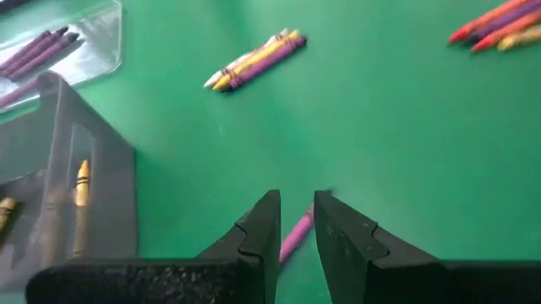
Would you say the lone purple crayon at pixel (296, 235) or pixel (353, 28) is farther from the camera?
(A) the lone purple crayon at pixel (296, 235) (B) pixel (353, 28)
B
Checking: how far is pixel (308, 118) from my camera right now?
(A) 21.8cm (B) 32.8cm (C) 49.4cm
A
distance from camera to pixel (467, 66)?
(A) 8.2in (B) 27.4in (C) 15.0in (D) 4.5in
A
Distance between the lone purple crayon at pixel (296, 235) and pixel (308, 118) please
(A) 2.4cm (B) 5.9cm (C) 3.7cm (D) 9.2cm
D
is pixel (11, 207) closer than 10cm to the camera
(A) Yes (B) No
B
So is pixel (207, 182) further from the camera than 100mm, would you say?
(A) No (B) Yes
B
